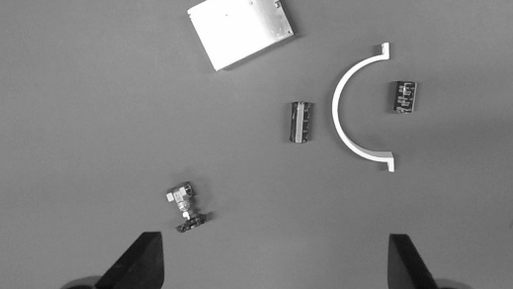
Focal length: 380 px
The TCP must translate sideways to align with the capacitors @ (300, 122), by 1.1 centimetres right.
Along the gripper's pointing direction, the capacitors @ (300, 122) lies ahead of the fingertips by 42.7 centimetres.
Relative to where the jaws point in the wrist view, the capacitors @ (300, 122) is 0.6 centimetres up.
